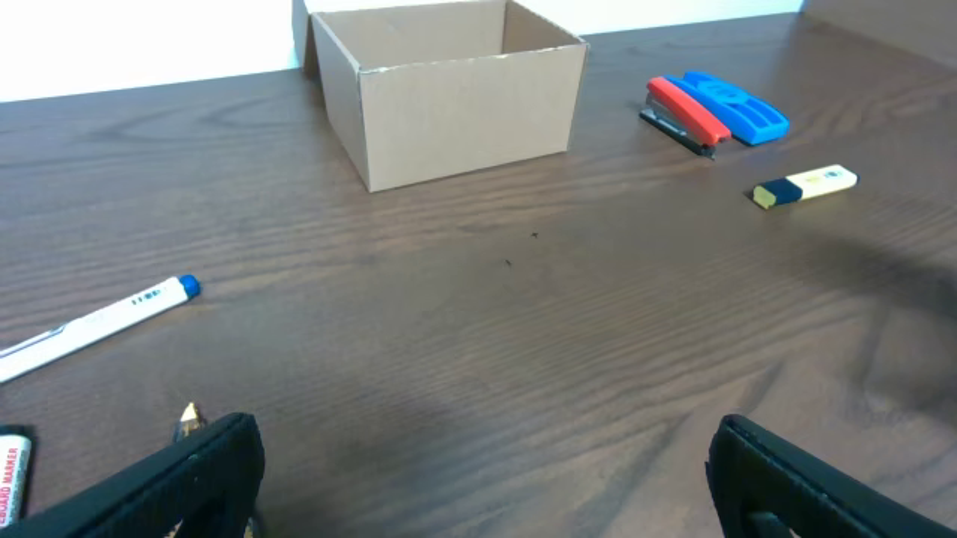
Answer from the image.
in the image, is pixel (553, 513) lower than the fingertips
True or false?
True

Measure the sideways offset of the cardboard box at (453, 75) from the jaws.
Left by 2.0 centimetres

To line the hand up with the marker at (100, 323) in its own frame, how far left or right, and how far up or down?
Left by 21.1 centimetres, down by 7.2 centimetres

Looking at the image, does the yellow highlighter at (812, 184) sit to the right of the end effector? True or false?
True

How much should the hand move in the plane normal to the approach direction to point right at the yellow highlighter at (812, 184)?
Right by 28.6 centimetres, down by 4.4 centimetres

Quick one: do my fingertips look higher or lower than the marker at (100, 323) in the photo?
Lower

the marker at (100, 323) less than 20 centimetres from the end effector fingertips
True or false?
False

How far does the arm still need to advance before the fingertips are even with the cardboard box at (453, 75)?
30.4 centimetres

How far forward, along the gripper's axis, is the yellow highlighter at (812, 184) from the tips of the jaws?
33.6 centimetres

